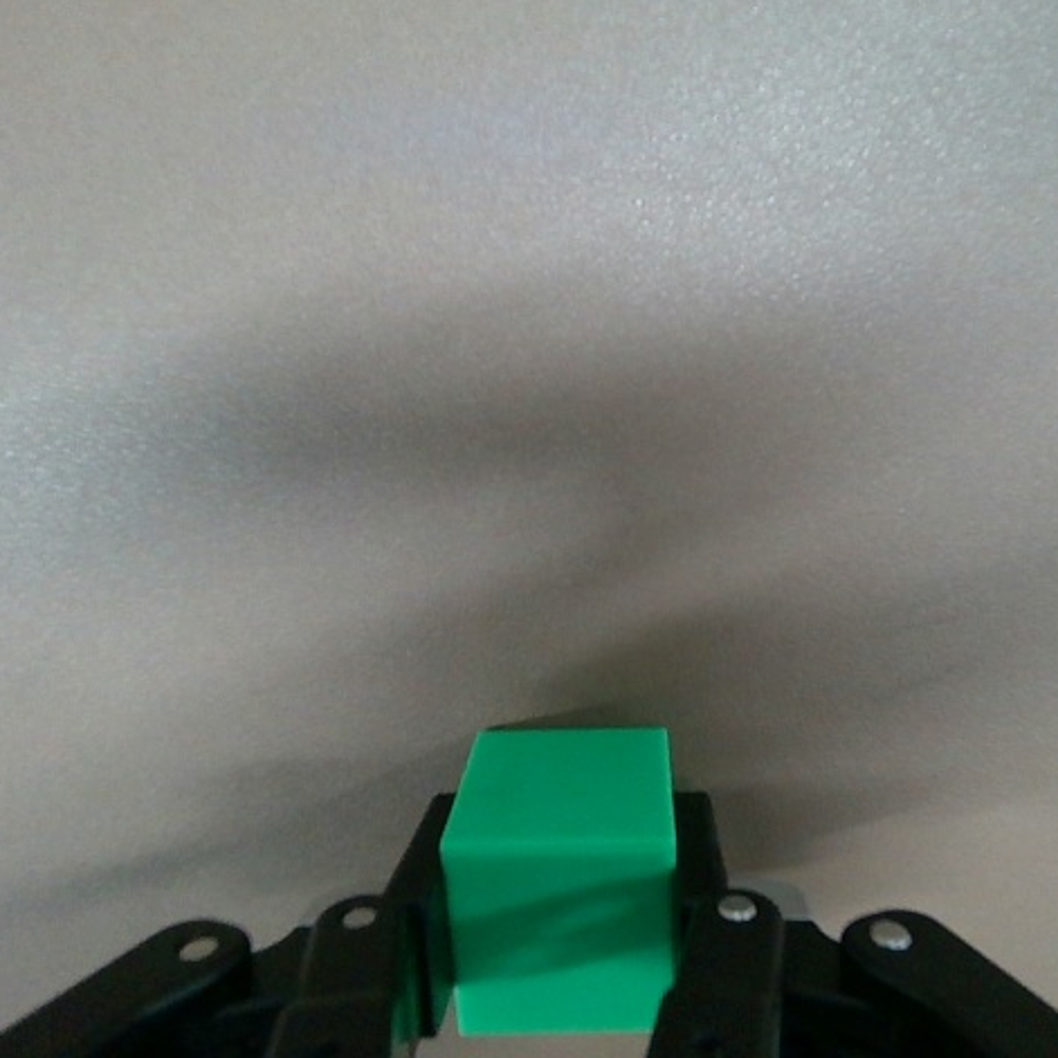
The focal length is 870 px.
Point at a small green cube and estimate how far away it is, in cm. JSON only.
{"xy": [562, 906], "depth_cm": 12.5}
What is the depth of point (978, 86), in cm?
12.8
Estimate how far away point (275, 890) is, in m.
0.169
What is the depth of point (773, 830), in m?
0.163
